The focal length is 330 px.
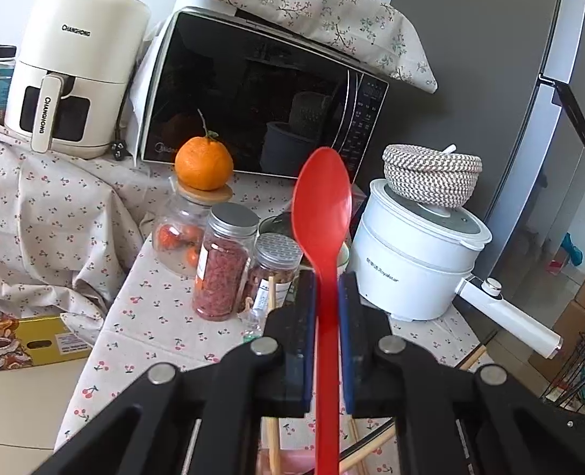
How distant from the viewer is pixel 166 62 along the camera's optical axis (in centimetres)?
41.3

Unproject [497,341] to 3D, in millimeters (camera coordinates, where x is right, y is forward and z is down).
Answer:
(751, 1031, 418)

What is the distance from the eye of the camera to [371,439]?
0.18m

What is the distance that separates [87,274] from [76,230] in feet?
0.27

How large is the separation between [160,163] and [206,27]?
0.23 m

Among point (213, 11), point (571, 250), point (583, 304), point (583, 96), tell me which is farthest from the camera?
point (571, 250)

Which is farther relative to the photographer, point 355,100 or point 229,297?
point 355,100

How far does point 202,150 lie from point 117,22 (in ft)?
0.91

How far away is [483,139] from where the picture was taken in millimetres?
612

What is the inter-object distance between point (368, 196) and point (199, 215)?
54.2 centimetres

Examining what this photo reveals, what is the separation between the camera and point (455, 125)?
669 mm

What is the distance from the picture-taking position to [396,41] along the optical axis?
21.23 inches

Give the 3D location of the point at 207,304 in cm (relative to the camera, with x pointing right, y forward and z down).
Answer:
(-10.6, 40.1, 8.5)

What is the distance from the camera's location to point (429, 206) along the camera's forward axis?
511 mm

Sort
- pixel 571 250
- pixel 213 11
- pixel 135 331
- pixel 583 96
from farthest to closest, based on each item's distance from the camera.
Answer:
pixel 571 250
pixel 583 96
pixel 213 11
pixel 135 331

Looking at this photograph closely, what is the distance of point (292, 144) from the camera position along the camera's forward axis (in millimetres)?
599

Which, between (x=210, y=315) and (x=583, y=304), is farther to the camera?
(x=583, y=304)

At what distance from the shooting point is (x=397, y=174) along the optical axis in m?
0.51

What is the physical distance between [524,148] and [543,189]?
0.415ft

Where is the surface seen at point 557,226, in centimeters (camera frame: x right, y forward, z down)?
(87.8, 84.6, -0.9)

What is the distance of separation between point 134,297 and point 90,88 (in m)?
0.34

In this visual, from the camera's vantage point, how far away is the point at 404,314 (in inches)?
20.40

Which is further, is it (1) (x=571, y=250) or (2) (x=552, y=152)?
(1) (x=571, y=250)
